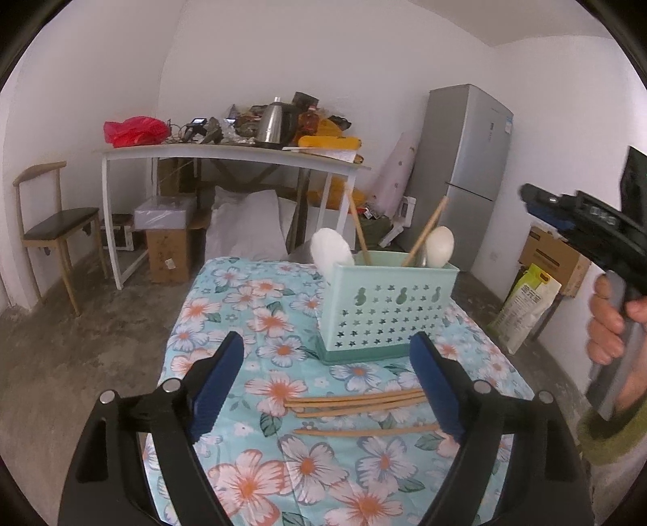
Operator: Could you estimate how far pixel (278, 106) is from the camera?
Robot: About 856 mm
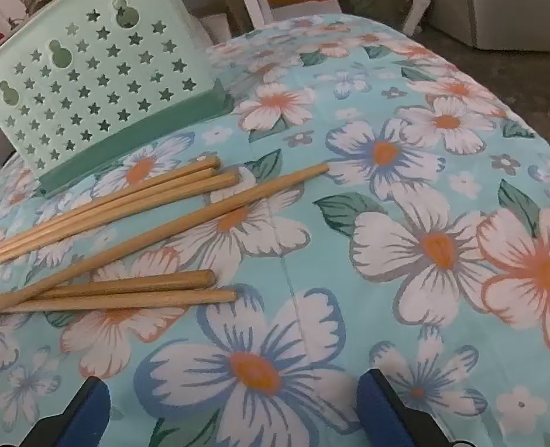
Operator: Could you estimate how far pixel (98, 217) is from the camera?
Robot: About 197 mm
